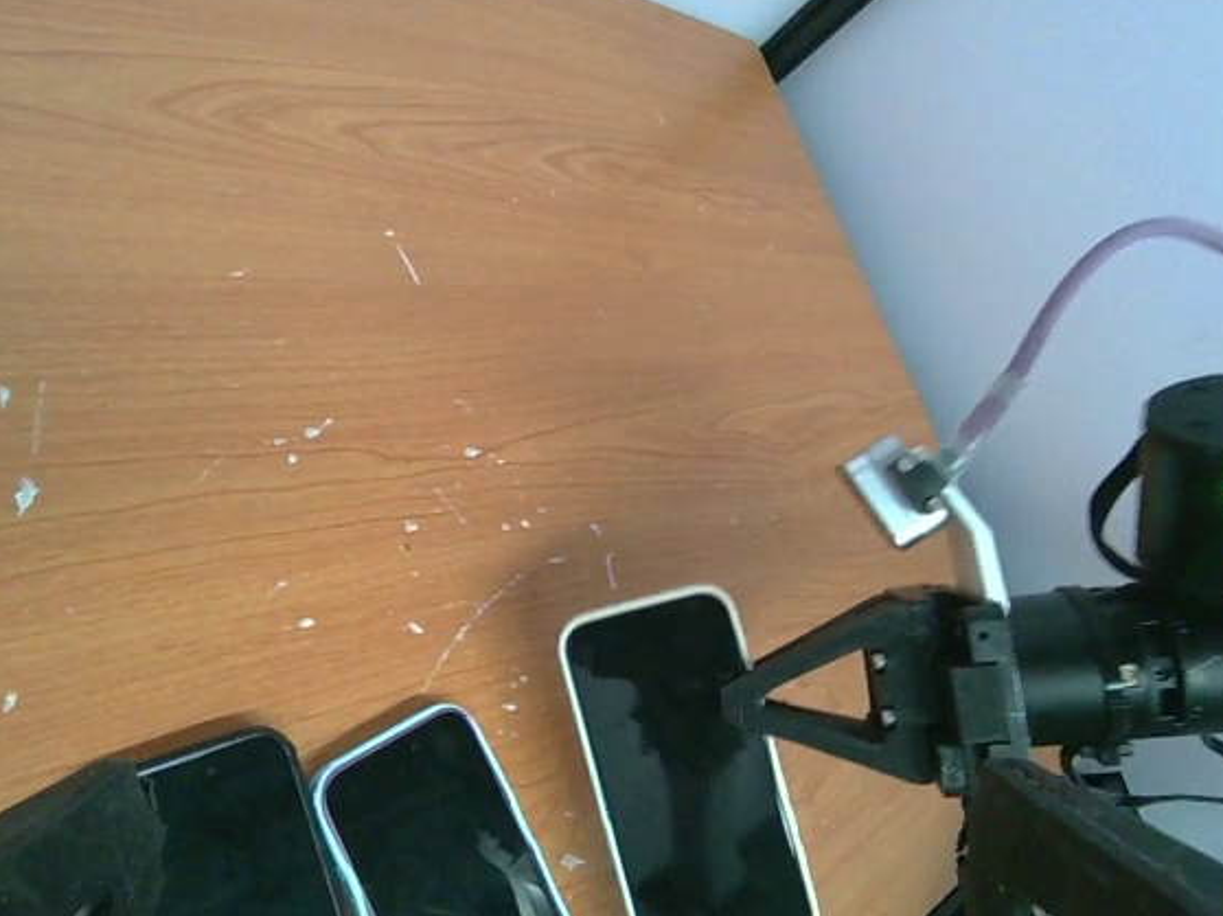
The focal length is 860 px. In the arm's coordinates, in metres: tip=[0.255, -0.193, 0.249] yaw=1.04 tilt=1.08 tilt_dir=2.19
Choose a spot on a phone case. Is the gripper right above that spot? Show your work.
Phone case: pixel (722, 599)
Where the gripper would land: (98, 907)
Error right in the image ≈ 0.200 m
Error up in the image ≈ 0.121 m
Image right, in the arm's axes = (cos(yaw), sin(yaw)) = (cos(1.04), sin(1.04)) = (0.506, 0.862)
Image up, in the arm's axes = (-sin(yaw), cos(yaw)) = (-0.862, 0.506)
Move = error right * image right + error up * image up = 0.200 * (0.506, 0.862) + 0.121 * (-0.862, 0.506) = (-0.003, 0.234) m
Goal = tip + move = (0.255, -0.193) + (-0.003, 0.234) = (0.252, 0.041) m
Distance to move = sqrt((-0.003)^2 + 0.234^2) = 0.234 m
Lined up (within 0.02 m)? 0.234 >= 0.02, so no
